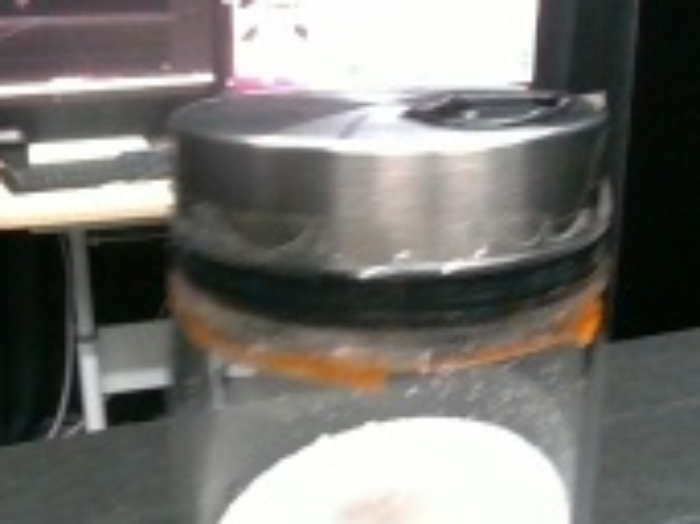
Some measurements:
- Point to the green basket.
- No green basket in this image.
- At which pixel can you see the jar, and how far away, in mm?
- (386, 452), 107 mm
